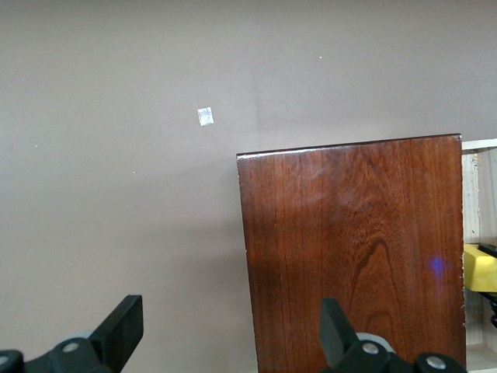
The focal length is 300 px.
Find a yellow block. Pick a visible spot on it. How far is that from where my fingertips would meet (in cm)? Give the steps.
Where the fingertips would meet: pixel (232, 303), depth ≈ 16.4 cm
Yellow block: pixel (480, 264), depth ≈ 38.8 cm
Ahead = object depth - fingertip depth = 38.8 - 16.4 = 22.4 cm
Right of the fingertips ≈ 30.9 cm
Down from the fingertips ≈ 3.5 cm
Distance = √(ahead² + right² + down²) = √(22.4² + 30.9² + 3.5²) = 38.3 cm
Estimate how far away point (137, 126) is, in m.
0.543
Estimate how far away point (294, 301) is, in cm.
35.8
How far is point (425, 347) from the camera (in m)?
0.365
